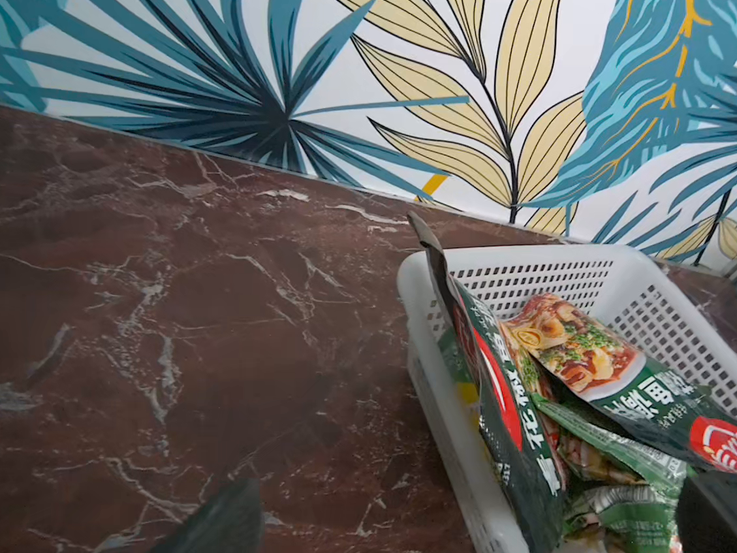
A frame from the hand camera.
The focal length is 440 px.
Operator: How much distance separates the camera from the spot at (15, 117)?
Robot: It's roughly 50.7 cm from the lens.
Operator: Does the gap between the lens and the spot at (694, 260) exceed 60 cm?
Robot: Yes
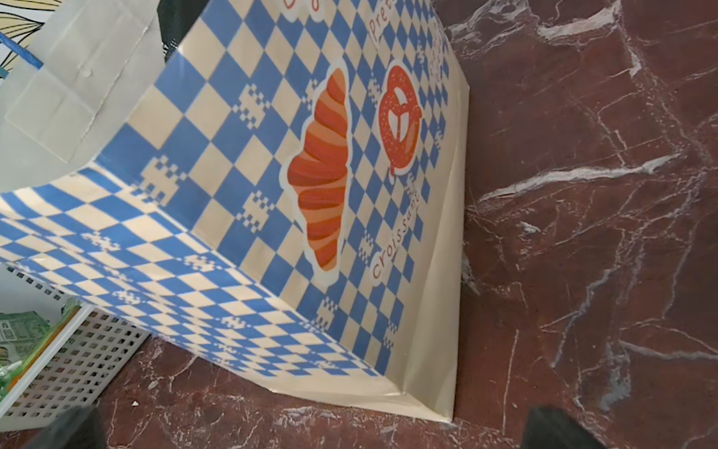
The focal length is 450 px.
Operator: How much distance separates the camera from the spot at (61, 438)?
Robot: It's roughly 8.3 cm from the lens.
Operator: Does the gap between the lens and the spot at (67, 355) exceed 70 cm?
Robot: No
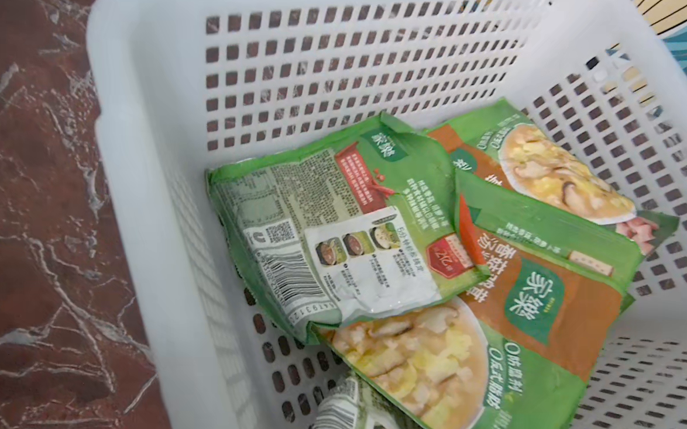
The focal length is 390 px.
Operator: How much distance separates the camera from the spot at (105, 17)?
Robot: It's roughly 14.1 cm from the lens.
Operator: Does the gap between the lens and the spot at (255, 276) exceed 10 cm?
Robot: Yes
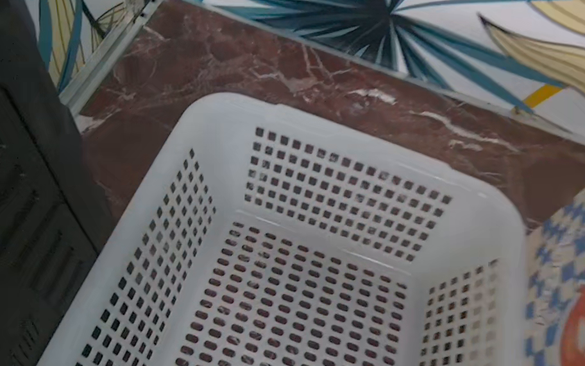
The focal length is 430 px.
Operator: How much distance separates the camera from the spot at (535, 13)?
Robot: It's roughly 47.5 cm from the lens.
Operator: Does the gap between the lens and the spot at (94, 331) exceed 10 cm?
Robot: Yes
